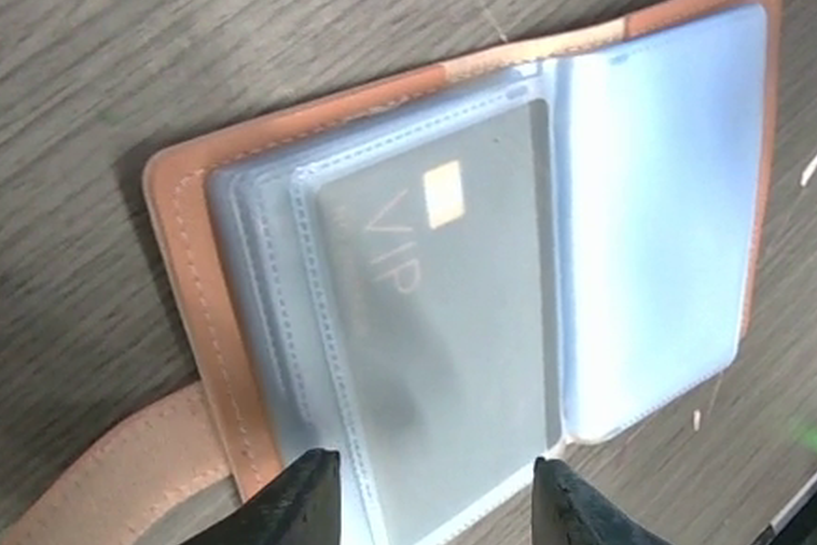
Is the gripper's aim off the card holder seen at 482,245 by no more than 4cm? True or false?
True.

if the hand moves 8.5cm straight ahead, does it still fall short of the card holder seen at 482,245
True or false?
False.

How far in front of the end effector tip, along its axis, is the dark grey card seen at 431,217? A rough figure will do.
Looking down the gripper's axis, the fingertips are behind the dark grey card seen at 431,217 by 3cm.

